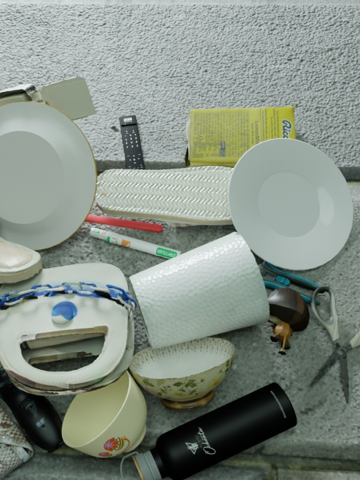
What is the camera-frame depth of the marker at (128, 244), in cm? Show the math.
Edge pixels: (88, 231), (177, 256)
Physical size parallel to the image plane ~ 14.3 cm
Apparent size = sqrt((177 - 88)**2 + (256 - 231)**2) = 92 px
Focal length ~ 610 px
Depth = focal length * physical size / apparent size = 610 * 14.3 / 92 = 94.8 cm
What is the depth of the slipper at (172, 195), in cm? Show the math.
Edge pixels: (95, 195), (227, 195)
Physical size parallel to the image plane ~ 21.0 cm
Apparent size = 227 - 95 = 132 px
Depth = focal length * physical size / apparent size = 610 * 21.0 / 132 = 97.0 cm
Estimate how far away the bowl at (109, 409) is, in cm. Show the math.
Edge pixels: (125, 370), (125, 452)
Physical size parallel to the image plane ~ 10.6 cm
Apparent size = 452 - 370 = 82 px
Depth = focal length * physical size / apparent size = 610 * 10.6 / 82 = 78.9 cm
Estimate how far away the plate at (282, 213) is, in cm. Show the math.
Edge pixels: (290, 138), (291, 270)
Physical size parallel to the image plane ~ 20.2 cm
Apparent size = sqrt((291 - 290)**2 + (270 - 138)**2) = 132 px
Depth = focal length * physical size / apparent size = 610 * 20.2 / 132 = 93.3 cm
